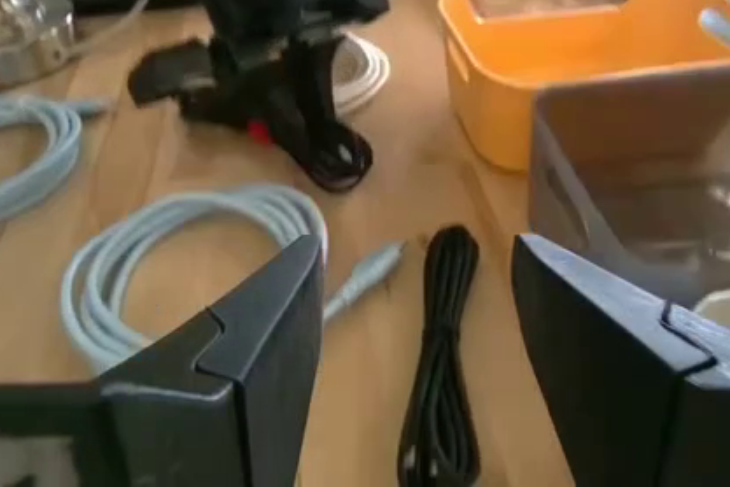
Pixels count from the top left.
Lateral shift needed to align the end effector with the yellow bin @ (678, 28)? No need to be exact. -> right by 0.22 metres
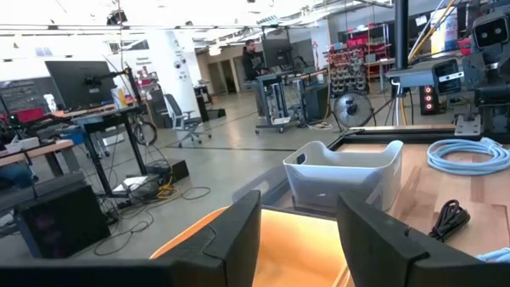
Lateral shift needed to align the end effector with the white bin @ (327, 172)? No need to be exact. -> right by 0.08 metres
